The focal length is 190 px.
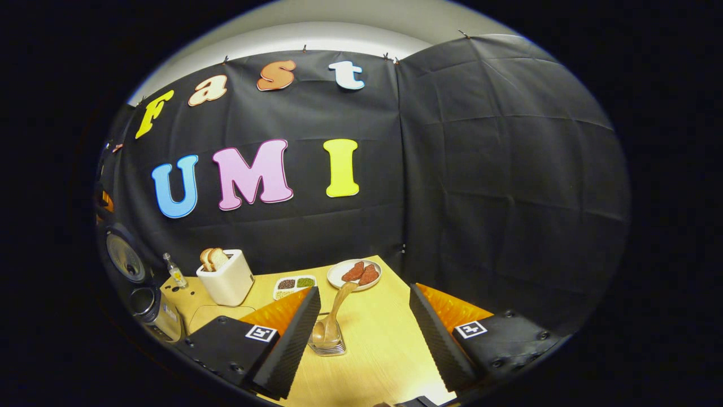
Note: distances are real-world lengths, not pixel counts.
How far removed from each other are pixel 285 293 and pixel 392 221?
727mm

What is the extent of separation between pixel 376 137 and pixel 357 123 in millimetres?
137

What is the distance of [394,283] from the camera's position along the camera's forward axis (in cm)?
55.7

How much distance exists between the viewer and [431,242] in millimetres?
903

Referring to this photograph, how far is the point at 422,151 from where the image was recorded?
0.89 m

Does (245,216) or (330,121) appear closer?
(245,216)

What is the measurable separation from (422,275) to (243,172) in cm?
111.6

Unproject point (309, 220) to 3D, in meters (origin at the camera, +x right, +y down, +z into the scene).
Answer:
(-0.252, 0.065, 0.827)

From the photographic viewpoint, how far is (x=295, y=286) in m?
0.56

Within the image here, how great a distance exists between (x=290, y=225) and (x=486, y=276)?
95.5cm

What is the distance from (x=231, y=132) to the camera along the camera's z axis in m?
0.60

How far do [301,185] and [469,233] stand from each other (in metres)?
0.81

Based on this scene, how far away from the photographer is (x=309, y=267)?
0.85 metres

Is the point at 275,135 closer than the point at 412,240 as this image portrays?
Yes

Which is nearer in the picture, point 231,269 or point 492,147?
point 231,269

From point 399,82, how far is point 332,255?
128.5 cm

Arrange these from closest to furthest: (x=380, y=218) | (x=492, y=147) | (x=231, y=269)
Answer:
(x=231, y=269) → (x=492, y=147) → (x=380, y=218)

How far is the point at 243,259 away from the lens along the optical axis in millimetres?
569

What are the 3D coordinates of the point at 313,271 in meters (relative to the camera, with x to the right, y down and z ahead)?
(-0.203, 0.294, 0.691)

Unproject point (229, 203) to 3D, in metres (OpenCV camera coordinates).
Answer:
(-0.590, -0.021, 0.647)

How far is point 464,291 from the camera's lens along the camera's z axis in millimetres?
732

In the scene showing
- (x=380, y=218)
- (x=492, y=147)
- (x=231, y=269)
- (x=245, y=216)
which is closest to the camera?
(x=231, y=269)

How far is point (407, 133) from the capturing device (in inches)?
37.68
